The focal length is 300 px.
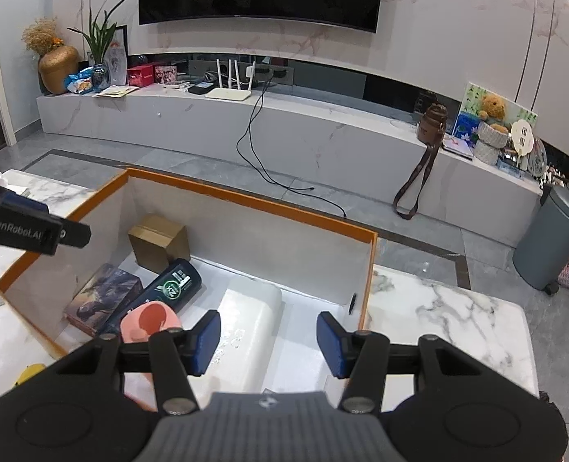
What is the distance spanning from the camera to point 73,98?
1441mm

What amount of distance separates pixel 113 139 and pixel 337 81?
1.27m

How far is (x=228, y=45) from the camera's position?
4.244ft

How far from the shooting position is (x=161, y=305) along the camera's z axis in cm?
23.8

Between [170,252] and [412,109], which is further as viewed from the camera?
[412,109]

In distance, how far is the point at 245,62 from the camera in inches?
50.34

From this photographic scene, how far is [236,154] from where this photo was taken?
1367mm

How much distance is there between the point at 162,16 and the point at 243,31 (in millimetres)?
431

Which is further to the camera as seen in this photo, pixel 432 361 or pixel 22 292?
pixel 22 292

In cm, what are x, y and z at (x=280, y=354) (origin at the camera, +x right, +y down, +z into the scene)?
(-0.3, 12.3, 28.9)

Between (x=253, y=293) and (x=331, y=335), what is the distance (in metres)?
0.21

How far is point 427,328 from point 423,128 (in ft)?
3.23

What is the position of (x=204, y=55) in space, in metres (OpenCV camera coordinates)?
(-0.404, -0.923, 1.377)

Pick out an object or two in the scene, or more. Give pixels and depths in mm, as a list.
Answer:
- pink cup (150, 323): 231 mm
- dark green shampoo bottle (171, 286): 300 mm
- long white box (252, 329): 277 mm

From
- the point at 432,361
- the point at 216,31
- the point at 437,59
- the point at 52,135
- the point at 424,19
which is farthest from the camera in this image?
the point at 52,135

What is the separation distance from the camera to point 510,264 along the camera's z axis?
1046 millimetres

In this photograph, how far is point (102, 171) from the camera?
129.8 cm

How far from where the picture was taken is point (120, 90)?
1.40 metres
